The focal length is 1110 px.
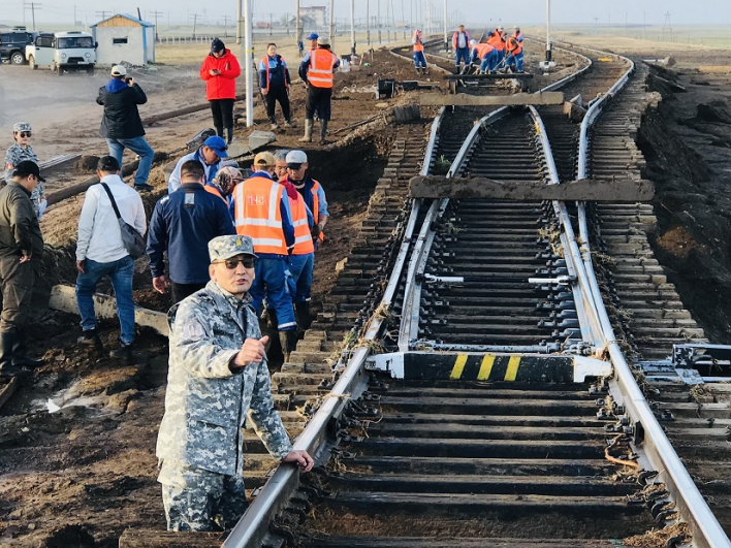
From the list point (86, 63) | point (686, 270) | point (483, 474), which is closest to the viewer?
point (483, 474)

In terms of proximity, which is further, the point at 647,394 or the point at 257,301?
the point at 257,301

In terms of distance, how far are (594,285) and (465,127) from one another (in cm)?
867

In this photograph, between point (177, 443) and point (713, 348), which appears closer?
point (177, 443)

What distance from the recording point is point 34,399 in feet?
32.8

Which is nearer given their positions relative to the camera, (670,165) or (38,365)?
(38,365)

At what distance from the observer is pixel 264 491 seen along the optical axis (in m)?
4.80

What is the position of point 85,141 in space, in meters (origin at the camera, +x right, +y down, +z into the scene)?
(-6.77, -3.19, 27.10)

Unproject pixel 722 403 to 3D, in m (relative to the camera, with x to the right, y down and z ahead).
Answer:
(2.31, 0.84, 7.16)

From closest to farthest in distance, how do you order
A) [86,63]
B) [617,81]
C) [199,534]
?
[199,534]
[617,81]
[86,63]

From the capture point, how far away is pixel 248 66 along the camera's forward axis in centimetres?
2013

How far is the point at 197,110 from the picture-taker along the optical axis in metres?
30.8

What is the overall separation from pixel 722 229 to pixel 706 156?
13.9 m

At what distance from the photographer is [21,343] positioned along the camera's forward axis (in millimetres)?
10394

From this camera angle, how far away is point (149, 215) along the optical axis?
1499 centimetres

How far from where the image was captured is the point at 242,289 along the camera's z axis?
4.83 metres

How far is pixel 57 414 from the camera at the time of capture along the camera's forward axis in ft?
31.0

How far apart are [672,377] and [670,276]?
5.24m

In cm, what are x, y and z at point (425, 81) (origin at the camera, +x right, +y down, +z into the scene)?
(162, -517, 2998)

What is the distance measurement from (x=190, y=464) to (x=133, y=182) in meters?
12.8

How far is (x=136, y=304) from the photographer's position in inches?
469

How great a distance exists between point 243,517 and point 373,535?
0.74 m

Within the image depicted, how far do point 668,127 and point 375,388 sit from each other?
19.8m
